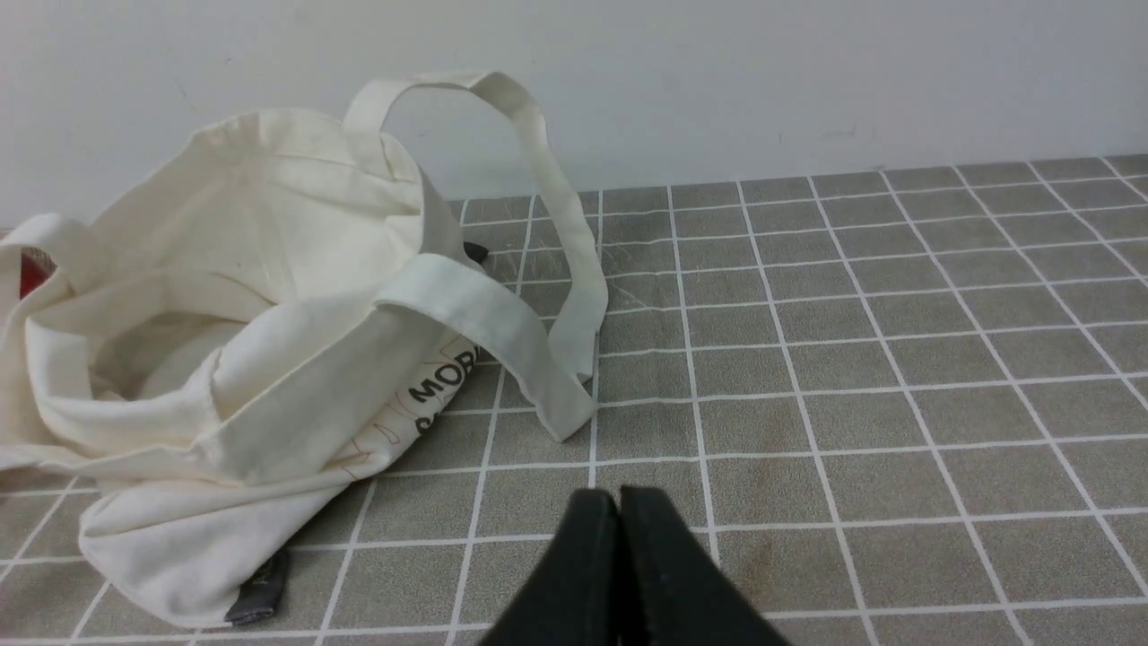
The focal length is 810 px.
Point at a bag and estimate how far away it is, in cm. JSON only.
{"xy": [224, 359], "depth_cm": 32.5}
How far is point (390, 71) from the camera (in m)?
0.548
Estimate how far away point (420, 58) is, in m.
0.542
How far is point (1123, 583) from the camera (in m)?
0.287
